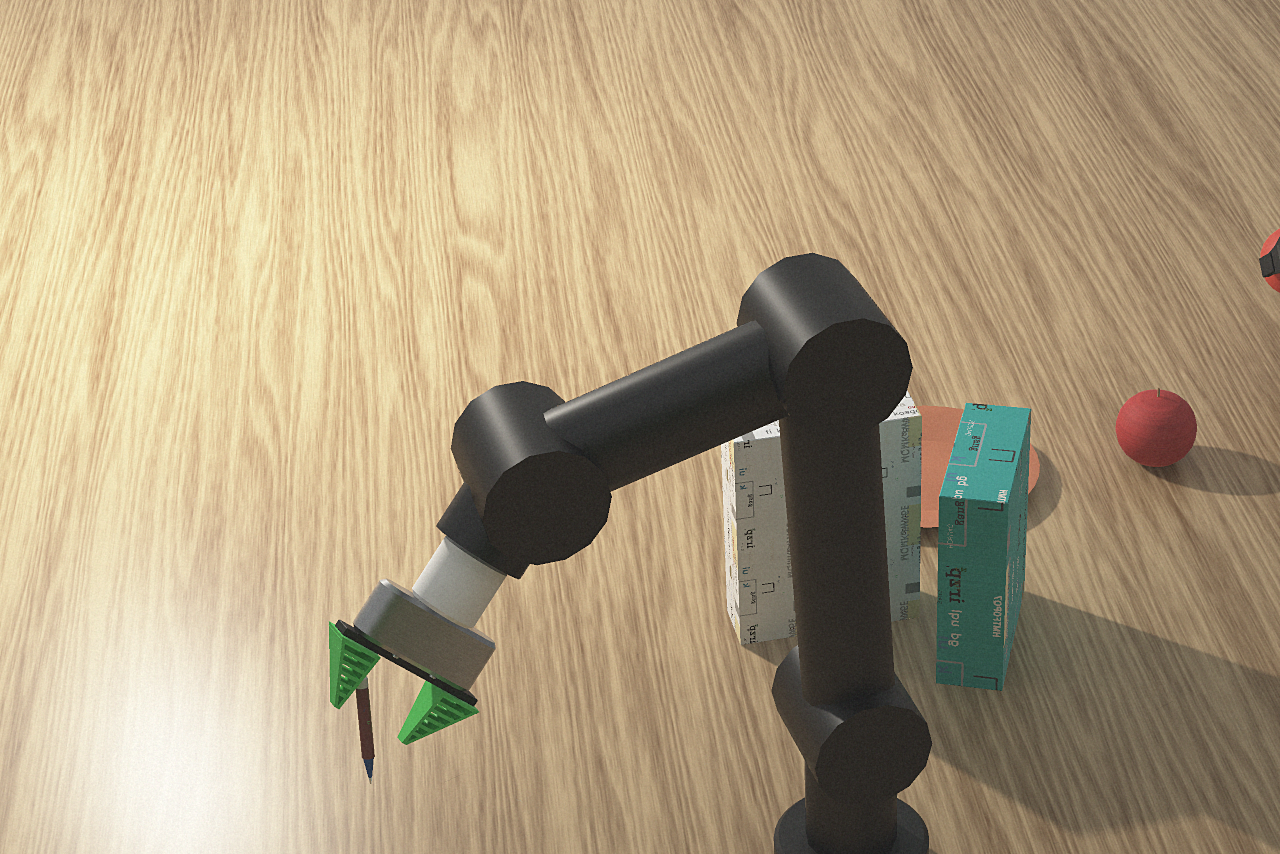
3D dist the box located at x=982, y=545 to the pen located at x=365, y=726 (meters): 0.60
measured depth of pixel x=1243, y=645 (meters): 2.29
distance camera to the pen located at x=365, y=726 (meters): 1.85
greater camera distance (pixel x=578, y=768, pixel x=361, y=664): pixel x=578, y=768
